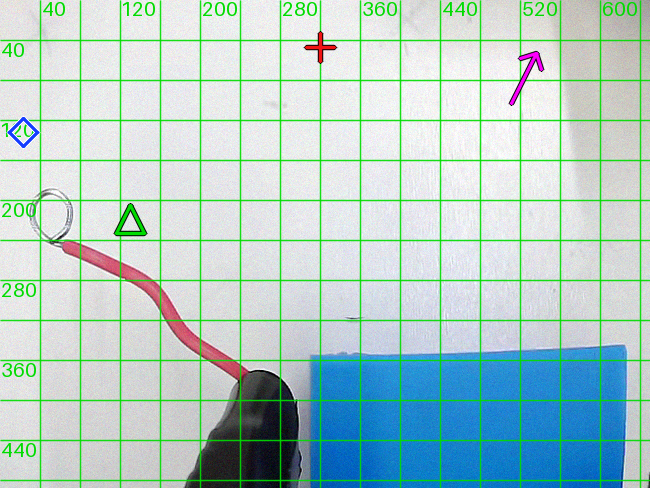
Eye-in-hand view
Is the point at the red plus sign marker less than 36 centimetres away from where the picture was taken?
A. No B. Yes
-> B
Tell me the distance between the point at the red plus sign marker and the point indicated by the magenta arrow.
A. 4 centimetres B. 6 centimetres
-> B
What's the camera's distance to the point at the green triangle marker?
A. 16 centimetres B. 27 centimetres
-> A
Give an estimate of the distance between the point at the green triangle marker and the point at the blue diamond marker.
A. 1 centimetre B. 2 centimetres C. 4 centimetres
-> C
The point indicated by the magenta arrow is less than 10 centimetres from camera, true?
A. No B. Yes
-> A
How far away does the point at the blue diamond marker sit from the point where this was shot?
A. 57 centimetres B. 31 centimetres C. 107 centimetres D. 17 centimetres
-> D
